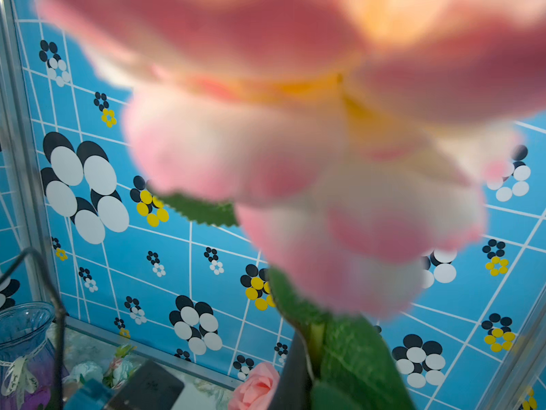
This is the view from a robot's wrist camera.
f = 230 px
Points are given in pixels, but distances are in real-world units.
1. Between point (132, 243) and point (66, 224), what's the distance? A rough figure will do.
Estimated: 20 centimetres.
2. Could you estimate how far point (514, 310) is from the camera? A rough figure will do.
38 centimetres or so.
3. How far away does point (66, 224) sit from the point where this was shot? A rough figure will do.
The camera is 70 centimetres from point (66, 224).
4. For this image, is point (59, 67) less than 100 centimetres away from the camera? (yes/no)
Yes.
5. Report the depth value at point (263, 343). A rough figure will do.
About 62 centimetres.
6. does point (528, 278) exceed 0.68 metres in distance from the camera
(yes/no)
No.
